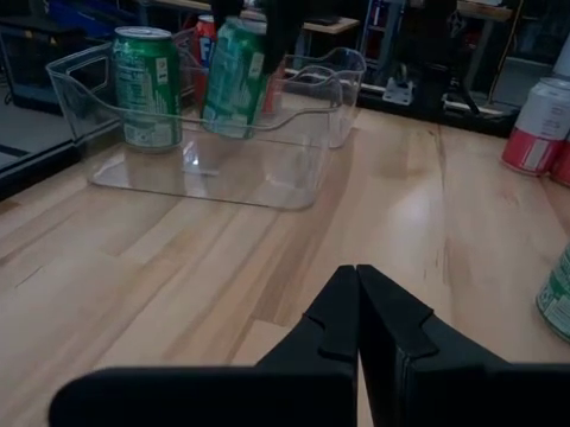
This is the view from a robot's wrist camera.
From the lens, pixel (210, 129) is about 346 millimetres away.
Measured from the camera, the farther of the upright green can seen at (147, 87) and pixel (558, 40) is pixel (558, 40).
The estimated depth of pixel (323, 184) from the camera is 438 millimetres.
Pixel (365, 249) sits 343 millimetres from the camera.
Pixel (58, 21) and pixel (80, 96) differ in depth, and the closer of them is pixel (80, 96).
